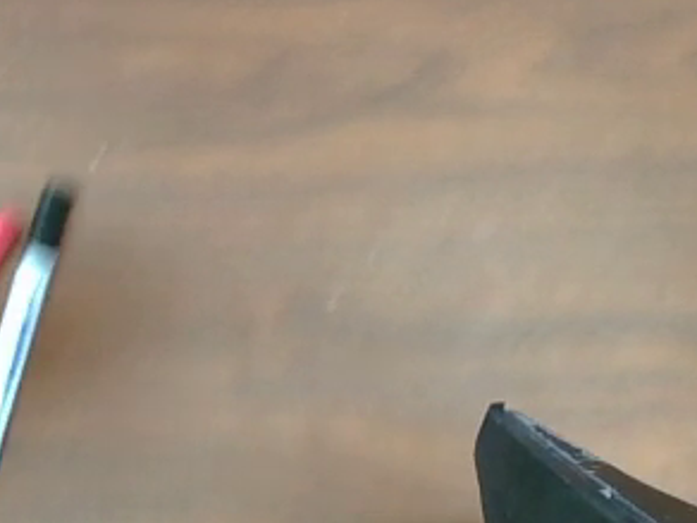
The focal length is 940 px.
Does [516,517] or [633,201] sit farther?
[633,201]

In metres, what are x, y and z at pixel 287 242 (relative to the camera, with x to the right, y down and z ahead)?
(-0.023, -0.007, 0.351)

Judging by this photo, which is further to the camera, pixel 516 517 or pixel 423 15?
pixel 423 15

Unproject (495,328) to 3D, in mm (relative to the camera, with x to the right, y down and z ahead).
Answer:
(52, 24, 345)

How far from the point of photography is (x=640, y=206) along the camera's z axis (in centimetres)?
34.8

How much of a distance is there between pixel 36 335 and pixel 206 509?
3.67 inches

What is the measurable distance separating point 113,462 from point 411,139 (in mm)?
164

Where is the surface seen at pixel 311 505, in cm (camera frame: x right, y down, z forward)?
(-1.4, 8.9, 34.1)

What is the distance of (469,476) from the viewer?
34.0cm

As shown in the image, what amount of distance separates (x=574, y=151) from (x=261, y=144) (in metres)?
0.11

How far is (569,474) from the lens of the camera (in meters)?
0.12

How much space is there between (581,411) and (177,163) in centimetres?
17.3

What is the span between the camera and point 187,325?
1.144ft

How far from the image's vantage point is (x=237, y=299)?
0.35 metres

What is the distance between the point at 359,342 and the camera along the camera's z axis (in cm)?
34.6

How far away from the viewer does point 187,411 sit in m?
0.34

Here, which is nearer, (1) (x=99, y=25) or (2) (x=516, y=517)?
(2) (x=516, y=517)

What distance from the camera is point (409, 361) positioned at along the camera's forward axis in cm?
34.5

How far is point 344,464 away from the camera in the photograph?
34.2 centimetres

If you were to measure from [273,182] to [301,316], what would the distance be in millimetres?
51

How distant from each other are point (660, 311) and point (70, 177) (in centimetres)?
22.2
